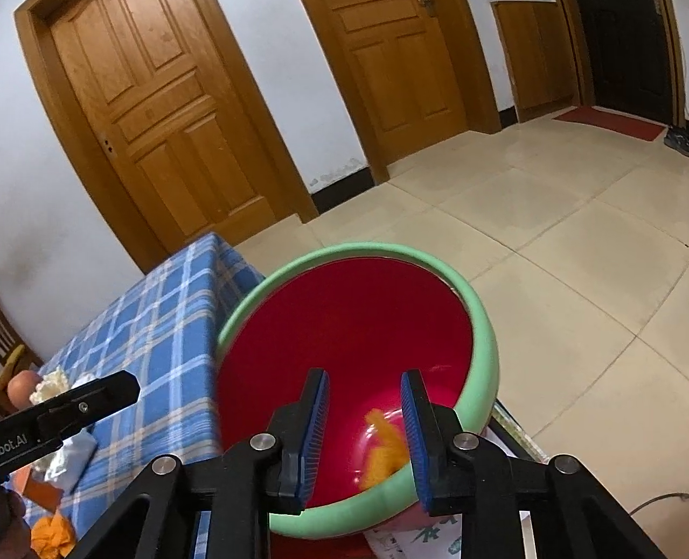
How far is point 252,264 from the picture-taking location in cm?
163.6

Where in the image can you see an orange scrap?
(386, 450)

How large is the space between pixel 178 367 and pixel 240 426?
0.077 meters

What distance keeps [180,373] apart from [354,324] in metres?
0.185

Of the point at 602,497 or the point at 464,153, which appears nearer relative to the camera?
the point at 602,497

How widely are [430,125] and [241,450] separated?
2185 mm

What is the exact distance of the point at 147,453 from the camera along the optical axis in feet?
0.631

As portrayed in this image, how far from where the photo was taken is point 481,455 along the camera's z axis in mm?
67

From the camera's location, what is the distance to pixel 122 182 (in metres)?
1.484

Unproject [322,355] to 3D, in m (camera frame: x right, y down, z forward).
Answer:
(-0.025, 0.085, 0.367)

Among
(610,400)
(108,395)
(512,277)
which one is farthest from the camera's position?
(512,277)

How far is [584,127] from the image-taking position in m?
1.550

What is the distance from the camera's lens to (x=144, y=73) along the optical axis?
4.092ft

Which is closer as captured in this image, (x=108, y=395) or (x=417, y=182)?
(x=108, y=395)

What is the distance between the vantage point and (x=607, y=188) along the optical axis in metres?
1.043

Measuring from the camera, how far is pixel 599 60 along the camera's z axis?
149.6 cm

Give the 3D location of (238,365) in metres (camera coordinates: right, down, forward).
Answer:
(-0.102, 0.081, 0.302)

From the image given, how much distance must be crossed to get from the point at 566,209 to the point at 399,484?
4.210 ft
